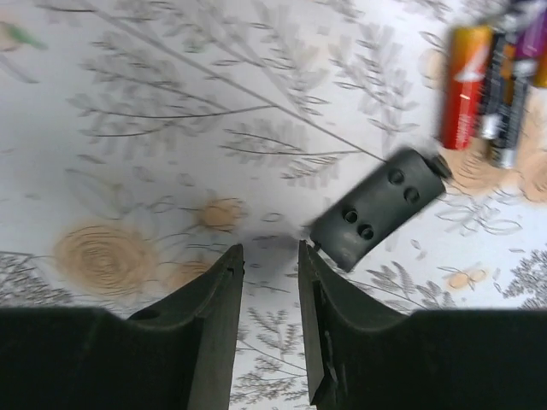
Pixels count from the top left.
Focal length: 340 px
lateral move to align with the purple-blue battery near (x=531, y=44) (centimeters; use signs: + is right) = 8.8
finger-to-red battery near (x=472, y=42) gap (centimeters) = 10.8
the purple-blue battery near (x=531, y=44) offset from the fingertips along pointing direction (centimeters) = 3.4
